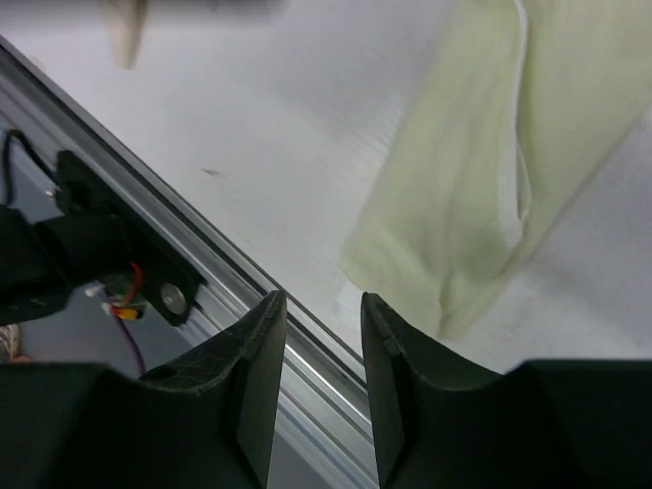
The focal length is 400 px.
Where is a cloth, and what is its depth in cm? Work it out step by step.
Pixel: (540, 84)
Edges: (412, 109), (580, 186)
Span in the image = √((580 − 412)² + (186 − 109)²) = 185 px
Physical span ≈ 8.7 cm
Distance = focal length × physical span ÷ span in the image = 400 × 8.7 ÷ 185 = 18.8 cm
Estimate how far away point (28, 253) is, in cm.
27.8
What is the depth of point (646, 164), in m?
0.164
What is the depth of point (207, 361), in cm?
8.2
